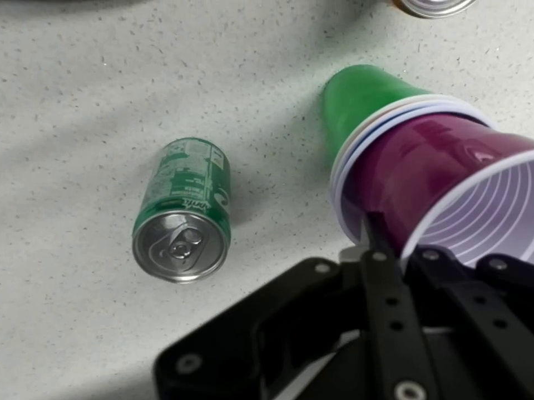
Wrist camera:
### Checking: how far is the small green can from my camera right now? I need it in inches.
9.3

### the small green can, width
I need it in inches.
2.1

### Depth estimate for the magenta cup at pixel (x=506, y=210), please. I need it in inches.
7.7

